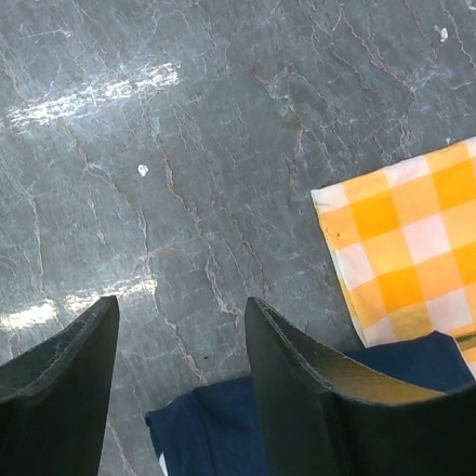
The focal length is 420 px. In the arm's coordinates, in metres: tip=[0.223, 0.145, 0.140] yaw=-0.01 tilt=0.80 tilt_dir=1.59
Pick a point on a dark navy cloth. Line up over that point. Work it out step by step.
Dark navy cloth: pixel (207, 436)
Spot straight below the gripper: (188, 269)
Gap right in the image: about 0.012 m
Gap up in the image: about -0.104 m
Image right, in the arm's axes = (cos(yaw), sin(yaw)) = (cos(-0.01), sin(-0.01)) = (1.000, -0.010)
Image up, in the arm's axes = (-sin(yaw), cos(yaw)) = (0.010, 1.000)
Move = gap right * image right + gap up * image up = 0.012 * (1.000, -0.010) + (-0.104) * (0.010, 1.000) = (0.011, -0.104) m
Target = tip + move = (0.223, 0.145) + (0.011, -0.104) = (0.234, 0.041) m
Length of the move = sqrt(0.011^2 + (-0.104)^2) = 0.105 m
Lined up to begin with (within 0.02 m)? 0.105 >= 0.02, so no
